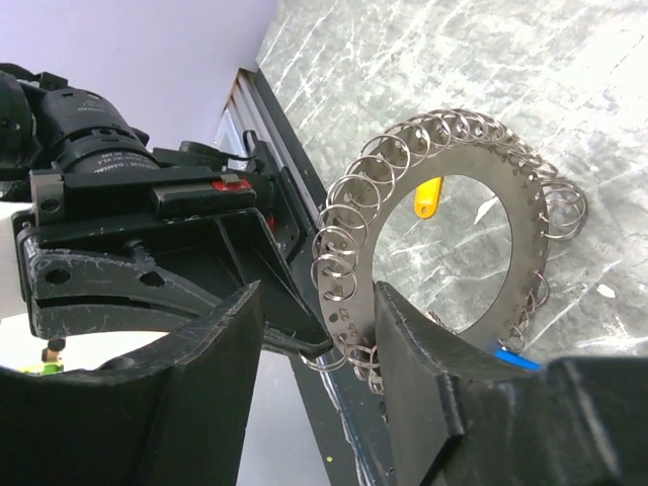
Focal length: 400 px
**Question:** I'm wondering how far the spot at column 538, row 347 is from the spot at column 493, row 425. (in cm)
**Answer:** 20.7 centimeters.

**Question:** does the spot at column 506, row 145 exceed 27 centimeters in distance from the camera
**Answer:** No.

**Question:** does the spot at column 493, row 425 exceed 2 centimeters in distance from the camera
**Answer:** Yes.

